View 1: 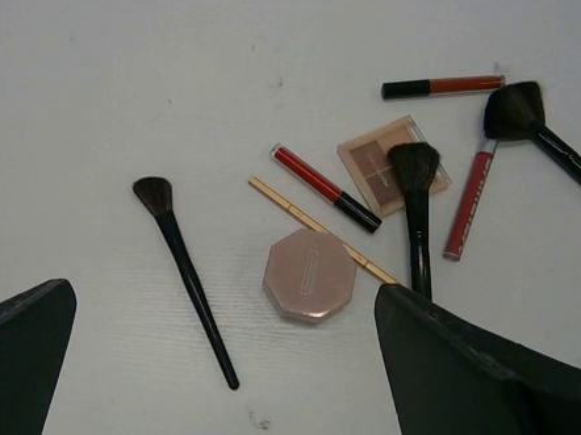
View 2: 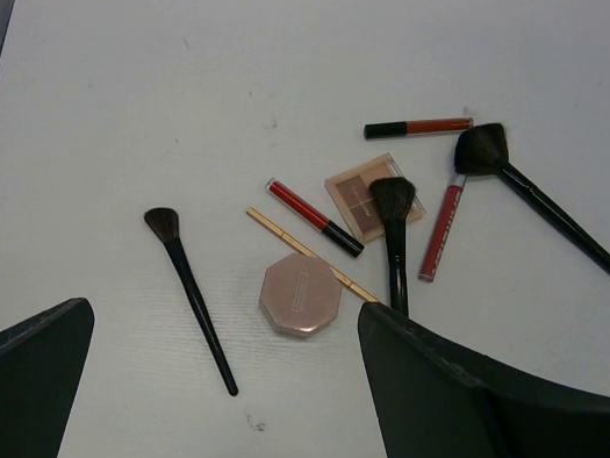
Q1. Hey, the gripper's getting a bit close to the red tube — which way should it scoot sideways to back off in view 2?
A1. left

